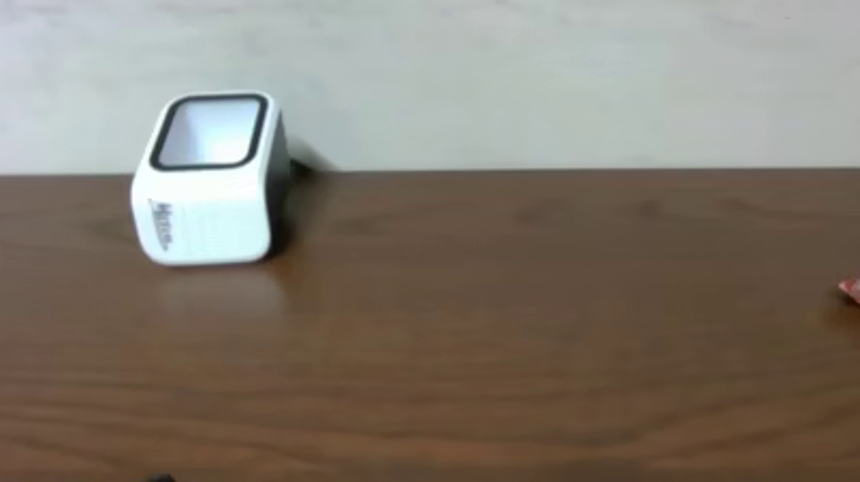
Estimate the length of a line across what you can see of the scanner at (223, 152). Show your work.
Real size ≈ 12.6 cm
Opposite edges: (223, 92), (223, 263)
Size in the image = 263 - 92 = 171 px
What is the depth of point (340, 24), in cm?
54.5
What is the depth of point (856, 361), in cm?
38.4
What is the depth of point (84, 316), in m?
0.427
